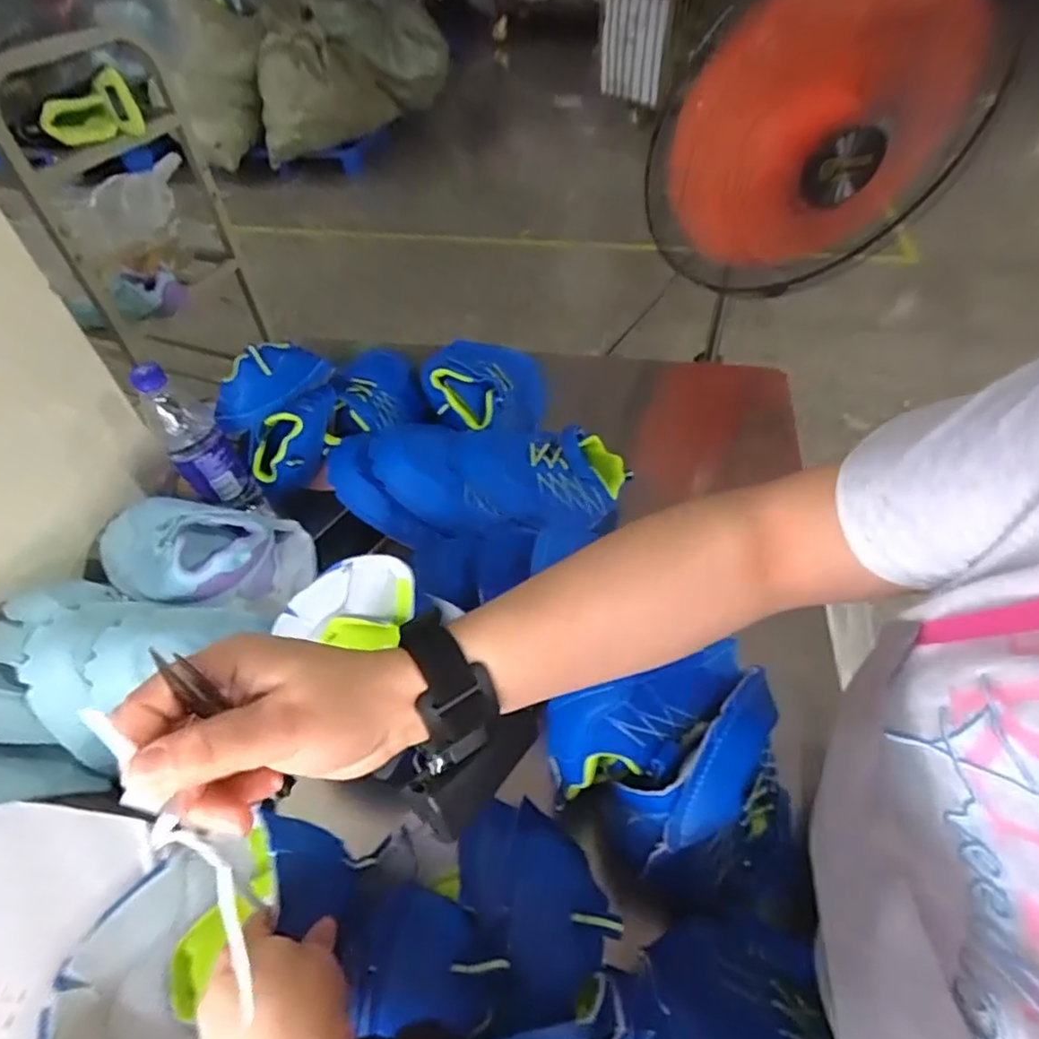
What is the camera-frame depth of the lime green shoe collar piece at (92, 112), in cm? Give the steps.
Edges: (46, 135), (130, 86)
Real span across the view ≈ 14.3 cm
Apparent span = √((130 − 46)² + (135 − 86)²) = 97 px
Focal length ≈ 610 px
Distance from the camera = focal length × real span ÷ apparent span = 610 × 14.3 ÷ 97 = 89.9 cm
